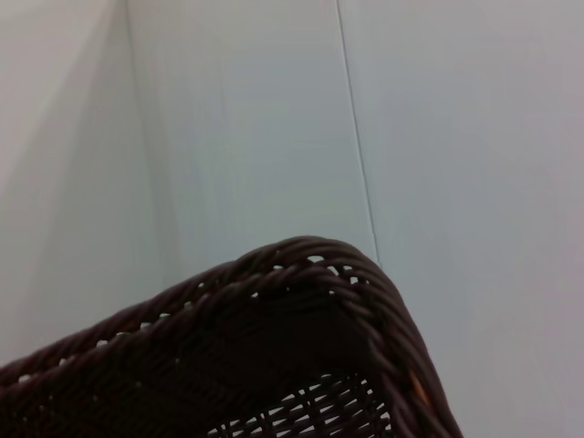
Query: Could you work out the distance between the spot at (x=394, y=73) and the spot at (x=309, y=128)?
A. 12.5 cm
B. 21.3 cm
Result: A.
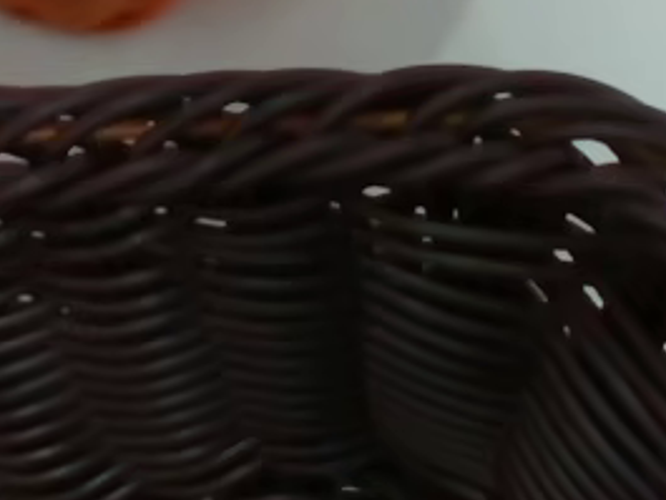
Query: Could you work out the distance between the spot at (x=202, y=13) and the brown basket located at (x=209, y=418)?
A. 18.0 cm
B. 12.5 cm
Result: B.
